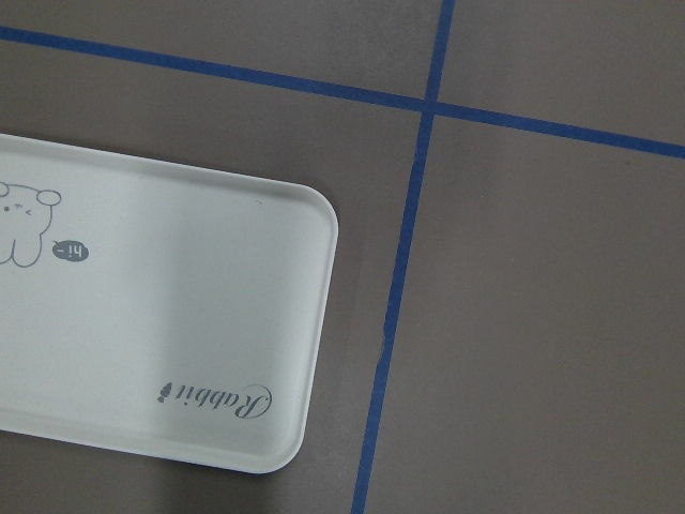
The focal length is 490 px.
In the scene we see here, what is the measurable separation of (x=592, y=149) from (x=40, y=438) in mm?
493

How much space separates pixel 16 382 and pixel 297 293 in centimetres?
23.1

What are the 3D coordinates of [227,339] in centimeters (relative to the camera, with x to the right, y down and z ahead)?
(-9.1, 6.7, 38.9)

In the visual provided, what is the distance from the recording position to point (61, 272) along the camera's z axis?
0.387 meters

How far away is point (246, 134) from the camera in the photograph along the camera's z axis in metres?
0.390

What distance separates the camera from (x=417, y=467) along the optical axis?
1.283 ft

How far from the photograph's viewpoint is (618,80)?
39.1 cm

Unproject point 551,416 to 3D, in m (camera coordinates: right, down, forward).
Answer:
(0.166, 0.128, 0.392)

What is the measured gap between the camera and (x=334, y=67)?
1.280 ft

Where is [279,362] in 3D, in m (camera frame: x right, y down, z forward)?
(-0.049, 0.084, 0.389)

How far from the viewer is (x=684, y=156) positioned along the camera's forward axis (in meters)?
0.392

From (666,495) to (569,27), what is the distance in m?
0.381

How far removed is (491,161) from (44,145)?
1.150 ft

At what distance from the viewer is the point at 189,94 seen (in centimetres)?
38.9

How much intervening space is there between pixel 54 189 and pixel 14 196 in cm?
3.2

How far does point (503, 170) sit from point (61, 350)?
376mm

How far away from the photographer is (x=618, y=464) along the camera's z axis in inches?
15.43

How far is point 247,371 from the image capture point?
0.389 metres
